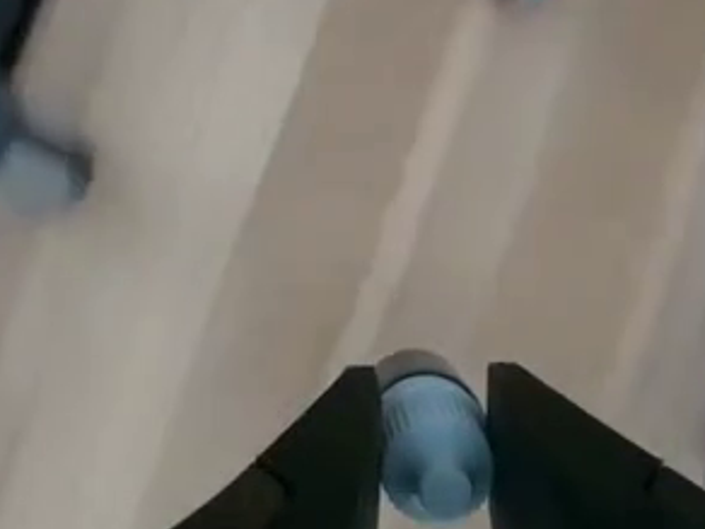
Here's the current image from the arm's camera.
Need depth of the point at column 686, row 124 from the camera.
A. 62.9 centimetres B. 29.4 centimetres
=> B
For this image, determine the depth of the point at column 401, row 399.
A. 38.4 centimetres B. 10.5 centimetres C. 20.1 centimetres D. 5.5 centimetres
=> B
Range to the point at column 56, row 204?
A. 27.6 centimetres B. 48.2 centimetres
=> A
Based on this photo, what's the distance between the point at column 686, row 124 and the point at column 636, row 83? Answer in cm.
=> 2.5 centimetres.
Estimate the true distance between the point at column 401, row 399 and the point at column 278, row 397.
A. 10.6 centimetres B. 6.2 centimetres C. 18.3 centimetres
=> C
